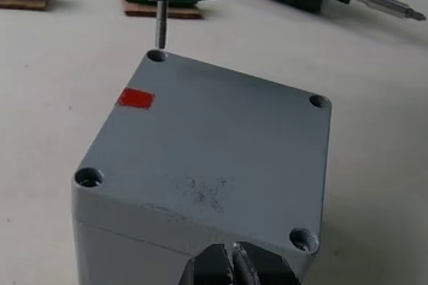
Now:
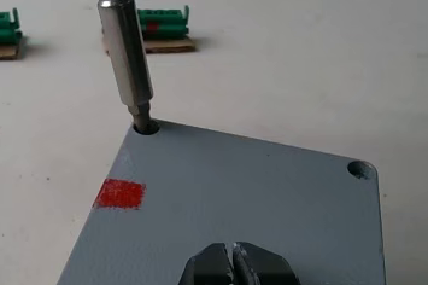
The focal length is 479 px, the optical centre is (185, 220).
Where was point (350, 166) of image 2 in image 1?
[311, 98]
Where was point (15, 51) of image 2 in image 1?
[45, 3]
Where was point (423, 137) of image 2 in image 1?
[390, 107]
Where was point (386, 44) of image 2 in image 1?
[370, 29]
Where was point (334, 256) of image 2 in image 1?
[291, 156]
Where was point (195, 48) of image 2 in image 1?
[202, 17]
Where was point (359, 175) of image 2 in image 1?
[318, 106]
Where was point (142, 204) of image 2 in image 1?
[152, 107]
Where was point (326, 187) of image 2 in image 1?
[292, 112]
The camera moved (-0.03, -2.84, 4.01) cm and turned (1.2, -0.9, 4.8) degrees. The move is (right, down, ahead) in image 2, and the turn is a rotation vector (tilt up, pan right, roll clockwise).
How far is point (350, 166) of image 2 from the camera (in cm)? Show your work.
Match in image 1: (311, 98)
Lens distortion: small
Without the rotation = (311, 98) rotated by (-1.2, 0.9, -4.8) degrees = (308, 98)
Parallax in y = 98 − 166 = -68 px
Pixels from centre = 98 − 220 = -122 px
Depth = (focal length × move down − pixels from centre × move ahead) / parallax = (479 × (-2.84) − (-122) × 4.01) / (-68) = (-1360.36 − (-489.22)) / (-68) = -871.14 / (-68) = 12.8 cm
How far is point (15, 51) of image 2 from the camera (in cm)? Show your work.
Match in image 1: (45, 3)
Lens distortion: small
Without the rotation = (45, 3) rotated by (-1.2, 0.9, -4.8) degrees = (37, 28)
Parallax in y = 28 − 51 = -23 px
Pixels from centre = 28 − 220 = -192 px
Depth = (focal length × move down − pixels from centre × move ahead) / parallax = (479 × (-2.84) − (-192) × 4.01) / (-23) = (-1360.36 − (-769.92)) / (-23) = -590.44 / (-23) = 25.7 cm
